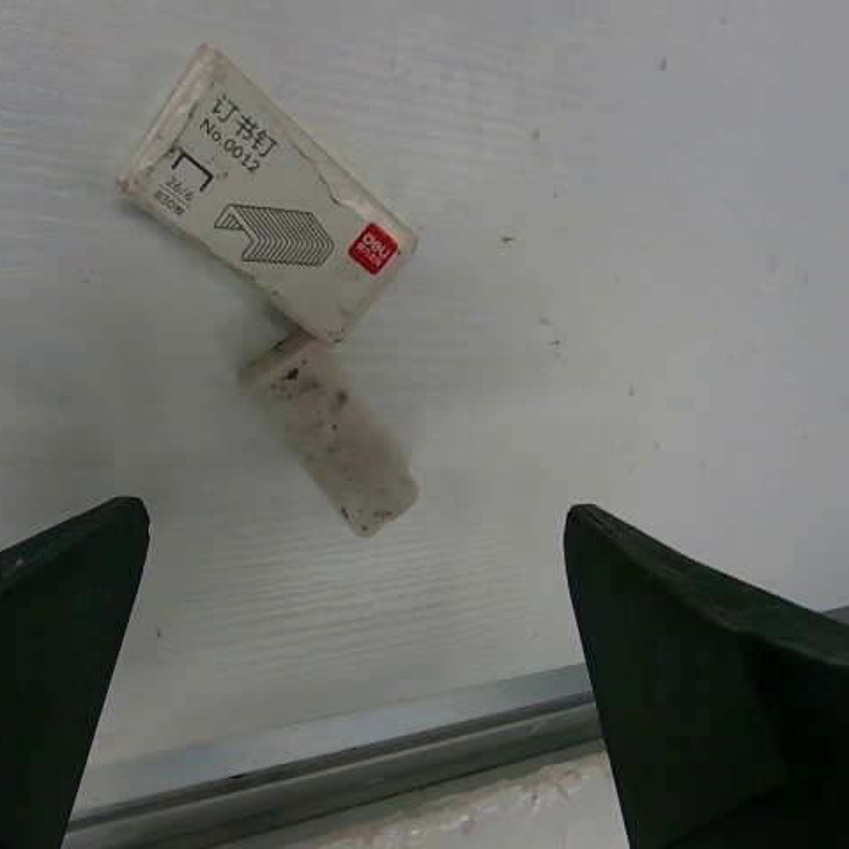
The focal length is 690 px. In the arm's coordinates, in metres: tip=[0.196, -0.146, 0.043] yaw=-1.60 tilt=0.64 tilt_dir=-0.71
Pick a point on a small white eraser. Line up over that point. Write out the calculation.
Small white eraser: at (328, 435)
Going straight down, the gripper lands at: (318, 475)
Error right in the image ≈ 0.003 m
Error up in the image ≈ 0.010 m
Image right, in the arm's axes = (cos(yaw), sin(yaw)) = (cos(-1.60), sin(-1.60)) = (-0.029, -1.000)
Image up, in the arm's axes = (-sin(yaw), cos(yaw)) = (1.000, -0.029)
Move = error right × image right + error up × image up = 0.003 × (-0.029, -1.000) + 0.010 × (1.000, -0.029) = (0.010, -0.003) m
Target = tip + move = (0.196, -0.146) + (0.010, -0.003) = (0.206, -0.149) m
Length of the move = √(0.010² + (-0.003)²) = 0.010 m
Lined up before the move (within 0.02 m)? 0.010 < 0.02, so yes
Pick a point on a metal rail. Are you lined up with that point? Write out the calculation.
Metal rail: at (349, 761)
Going straight down, the gripper lands at: (318, 475)
Error right in the image ≈ 0.018 m
Error up in the image ≈ -0.132 m
Image right, in the arm's axes = (cos(yaw), sin(yaw)) = (cos(-1.60), sin(-1.60)) = (-0.029, -1.000)
Image up, in the arm's axes = (-sin(yaw), cos(yaw)) = (1.000, -0.029)
Move = error right × image right + error up × image up = 0.018 × (-0.029, -1.000) + (-0.132) × (1.000, -0.029) = (-0.133, -0.014) m
Target = tip + move = (0.196, -0.146) + (-0.133, -0.014) = (0.063, -0.160) m
Length of the move = √((-0.133)² + (-0.014)²) = 0.134 m
Lined up (within 0.02 m)? 0.134 ≥ 0.02, so no
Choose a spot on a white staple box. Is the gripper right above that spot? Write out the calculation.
White staple box: at (267, 218)
Going straight down, the gripper lands at: (318, 475)
Error right in the image ≈ -0.011 m
Error up in the image ≈ 0.061 m
Image right, in the arm's axes = (cos(yaw), sin(yaw)) = (cos(-1.60), sin(-1.60)) = (-0.029, -1.000)
Image up, in the arm's axes = (-sin(yaw), cos(yaw)) = (1.000, -0.029)
Move = error right × image right + error up × image up = -0.011 × (-0.029, -1.000) + 0.061 × (1.000, -0.029) = (0.061, 0.009) m
Target = tip + move = (0.196, -0.146) + (0.061, 0.009) = (0.257, -0.137) m
Length of the move = √(0.061² + 0.009²) = 0.062 m
Lined up (within 0.02 m)? 0.062 ≥ 0.02, so no
